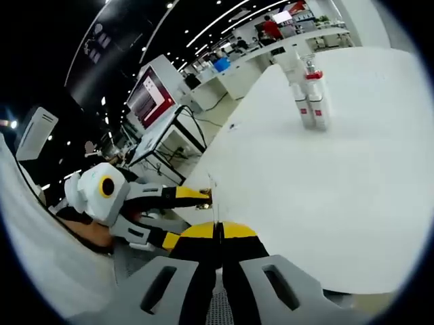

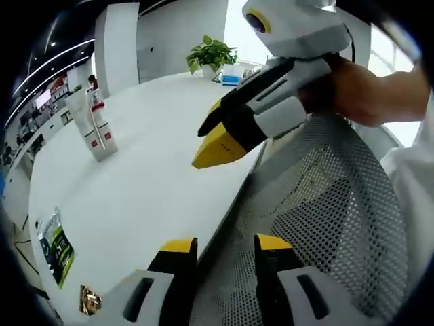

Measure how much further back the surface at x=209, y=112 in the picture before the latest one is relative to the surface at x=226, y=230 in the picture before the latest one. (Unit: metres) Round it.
3.5
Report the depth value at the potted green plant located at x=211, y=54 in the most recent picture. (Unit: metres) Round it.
0.7
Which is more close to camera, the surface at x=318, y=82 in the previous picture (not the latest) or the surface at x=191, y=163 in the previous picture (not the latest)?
surface at x=318, y=82 in the previous picture (not the latest)
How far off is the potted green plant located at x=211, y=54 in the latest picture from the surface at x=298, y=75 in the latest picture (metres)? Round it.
1.0
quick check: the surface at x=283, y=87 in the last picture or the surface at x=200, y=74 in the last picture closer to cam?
surface at x=283, y=87 in the last picture
